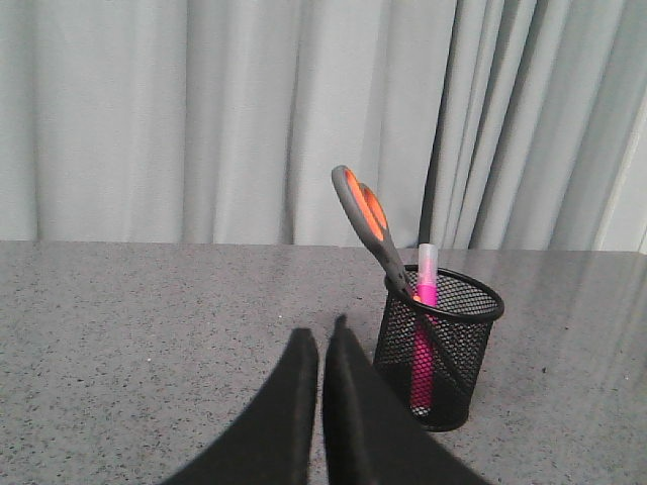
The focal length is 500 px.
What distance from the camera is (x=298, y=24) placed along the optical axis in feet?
2.03

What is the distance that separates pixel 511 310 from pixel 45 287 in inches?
19.93

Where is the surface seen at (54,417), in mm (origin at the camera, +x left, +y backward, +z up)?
(170, -317, -123)

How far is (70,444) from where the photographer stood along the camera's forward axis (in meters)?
0.30

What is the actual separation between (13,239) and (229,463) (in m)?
0.59

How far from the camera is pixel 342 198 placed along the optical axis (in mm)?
364

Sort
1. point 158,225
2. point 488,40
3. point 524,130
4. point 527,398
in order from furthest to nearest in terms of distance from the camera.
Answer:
point 524,130, point 488,40, point 158,225, point 527,398

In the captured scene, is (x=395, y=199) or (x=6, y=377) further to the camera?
(x=395, y=199)

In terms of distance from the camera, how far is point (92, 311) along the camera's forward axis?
44.2 cm

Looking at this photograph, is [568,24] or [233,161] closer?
[233,161]

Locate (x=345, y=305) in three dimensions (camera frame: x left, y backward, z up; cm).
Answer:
(-2.3, -54.3, -9.1)

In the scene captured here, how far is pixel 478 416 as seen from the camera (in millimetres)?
394

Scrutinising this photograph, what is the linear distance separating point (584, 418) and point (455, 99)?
473 mm

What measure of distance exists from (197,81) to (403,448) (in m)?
0.57

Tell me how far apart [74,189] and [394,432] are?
1.906 ft

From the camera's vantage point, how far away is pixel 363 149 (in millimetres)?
669

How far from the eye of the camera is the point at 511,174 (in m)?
0.82

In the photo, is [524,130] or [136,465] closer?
[136,465]

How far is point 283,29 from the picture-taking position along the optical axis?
59.5 cm

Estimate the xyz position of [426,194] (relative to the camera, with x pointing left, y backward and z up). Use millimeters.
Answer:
(-164, -803, 45)

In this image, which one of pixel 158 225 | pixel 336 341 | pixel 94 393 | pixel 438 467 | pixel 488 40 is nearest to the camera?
pixel 438 467

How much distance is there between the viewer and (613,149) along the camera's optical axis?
88.6cm

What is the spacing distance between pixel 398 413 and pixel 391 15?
25.88 inches
